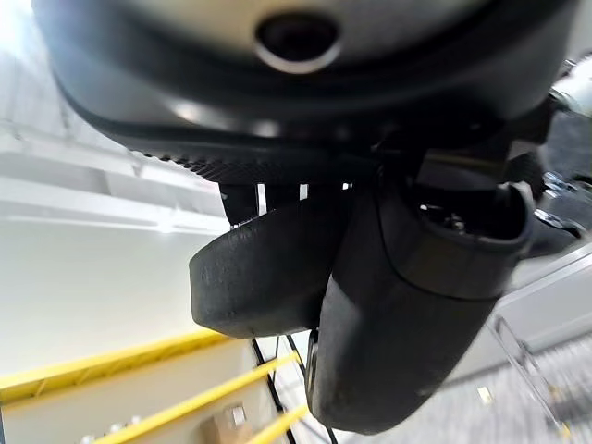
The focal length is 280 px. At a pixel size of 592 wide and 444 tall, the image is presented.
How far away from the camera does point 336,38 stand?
46 mm

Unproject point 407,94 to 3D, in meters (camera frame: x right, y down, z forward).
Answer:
(0.018, -0.025, 0.052)

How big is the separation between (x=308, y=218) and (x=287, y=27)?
56mm

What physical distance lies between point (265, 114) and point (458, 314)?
62 millimetres

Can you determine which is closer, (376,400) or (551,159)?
(376,400)

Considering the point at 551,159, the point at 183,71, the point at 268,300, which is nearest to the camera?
the point at 183,71

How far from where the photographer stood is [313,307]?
9.7 cm

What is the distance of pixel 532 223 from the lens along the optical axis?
0.07 metres

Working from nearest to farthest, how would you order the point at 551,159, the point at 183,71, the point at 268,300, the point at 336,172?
the point at 183,71 < the point at 336,172 < the point at 268,300 < the point at 551,159

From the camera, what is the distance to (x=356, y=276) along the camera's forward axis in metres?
0.07

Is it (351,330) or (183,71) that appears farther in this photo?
(351,330)

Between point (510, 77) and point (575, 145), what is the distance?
0.20 metres

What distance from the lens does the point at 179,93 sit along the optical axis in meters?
0.05

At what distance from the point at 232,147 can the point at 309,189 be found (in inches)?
1.61

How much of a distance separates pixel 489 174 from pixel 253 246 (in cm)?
7.5

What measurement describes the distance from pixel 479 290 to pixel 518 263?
1.1 centimetres

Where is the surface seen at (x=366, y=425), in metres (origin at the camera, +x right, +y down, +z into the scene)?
(0.018, 0.060, 0.088)

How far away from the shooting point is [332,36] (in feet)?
0.15

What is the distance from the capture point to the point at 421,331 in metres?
0.07

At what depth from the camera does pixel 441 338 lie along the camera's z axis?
0.07 meters

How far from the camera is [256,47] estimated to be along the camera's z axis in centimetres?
4.7

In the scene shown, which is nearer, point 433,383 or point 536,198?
point 433,383

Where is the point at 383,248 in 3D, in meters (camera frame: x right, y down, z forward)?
(0.017, 0.004, 0.066)
